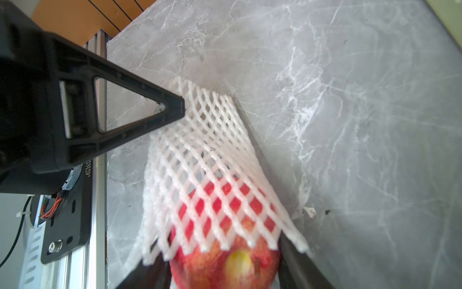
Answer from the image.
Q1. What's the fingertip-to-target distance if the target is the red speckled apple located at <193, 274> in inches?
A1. 1.2

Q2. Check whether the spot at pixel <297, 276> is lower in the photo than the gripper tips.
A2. yes

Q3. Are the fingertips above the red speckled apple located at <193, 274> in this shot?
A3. yes

